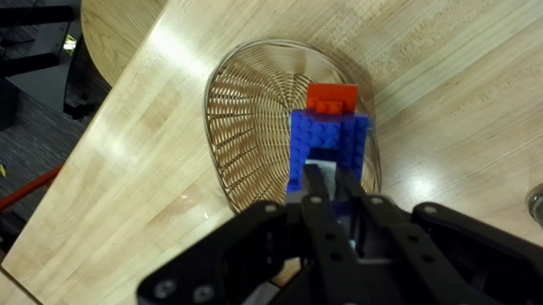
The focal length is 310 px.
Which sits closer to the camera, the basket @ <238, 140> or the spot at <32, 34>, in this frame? basket @ <238, 140>
